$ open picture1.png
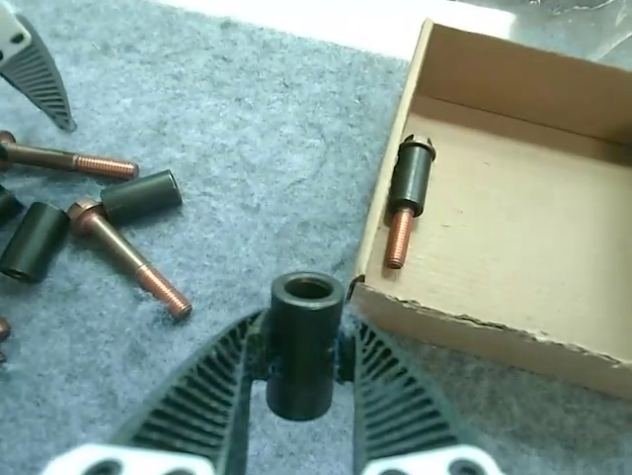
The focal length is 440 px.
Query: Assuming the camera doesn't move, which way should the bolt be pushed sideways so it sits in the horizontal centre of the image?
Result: right
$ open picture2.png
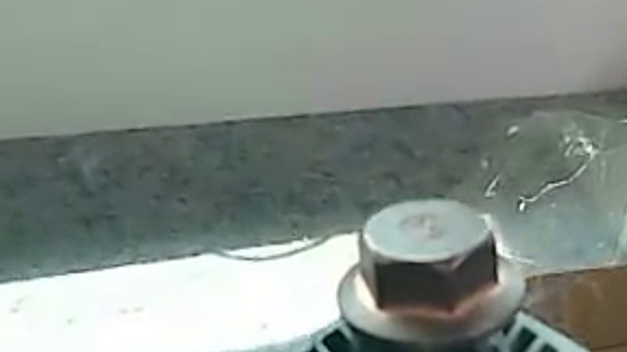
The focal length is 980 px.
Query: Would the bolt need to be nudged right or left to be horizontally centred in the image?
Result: left
